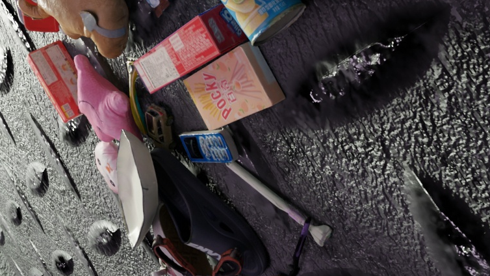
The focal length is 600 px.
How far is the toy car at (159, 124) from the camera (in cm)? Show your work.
Opposite edges: (157, 104), (160, 147)
Real size across the line of sight ≈ 7.0 cm
Apparent size = sqrt((160 - 157)^2 + (147 - 104)^2) = 43 px
Distance from the camera = focal length * real size / apparent size = 600 * 7.0 / 43 = 97.7 cm
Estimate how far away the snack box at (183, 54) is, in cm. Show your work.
Opposite edges: (139, 75), (235, 20)
Real size across the line of sight ≈ 15.0 cm
Apparent size = sqrt((235 - 139)^2 + (75 - 20)^2) = 111 px
Distance from the camera = focal length * real size / apparent size = 600 * 15.0 / 111 = 81.1 cm
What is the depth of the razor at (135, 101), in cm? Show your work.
Opposite edges: (130, 57), (142, 134)
Real size across the line of sight ≈ 12.7 cm
Apparent size = sqrt((142 - 130)^2 + (134 - 57)^2) = 78 px
Distance from the camera = focal length * real size / apparent size = 600 * 12.7 / 78 = 97.7 cm
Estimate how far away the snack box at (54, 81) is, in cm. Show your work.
Opposite edges: (42, 47), (79, 116)
Real size across the line of sight ≈ 15.4 cm
Apparent size = sqrt((79 - 42)^2 + (116 - 47)^2) = 78 px
Distance from the camera = focal length * real size / apparent size = 600 * 15.4 / 78 = 118.5 cm
